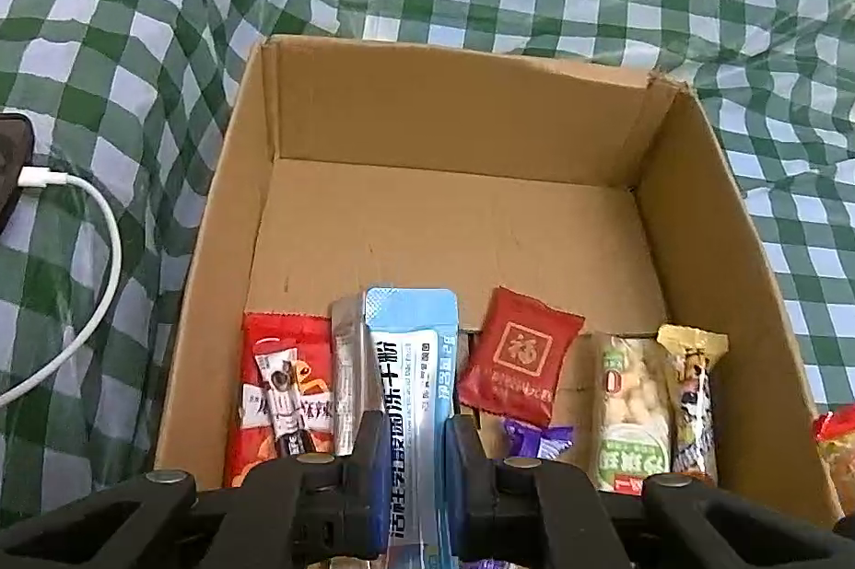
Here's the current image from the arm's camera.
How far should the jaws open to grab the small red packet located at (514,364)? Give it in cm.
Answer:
roughly 5.0 cm
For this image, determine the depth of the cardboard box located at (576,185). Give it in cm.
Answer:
Roughly 48.5 cm.
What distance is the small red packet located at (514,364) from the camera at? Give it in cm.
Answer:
Roughly 37.8 cm.
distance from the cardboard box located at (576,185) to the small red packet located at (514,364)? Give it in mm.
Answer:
Approximately 167 mm.
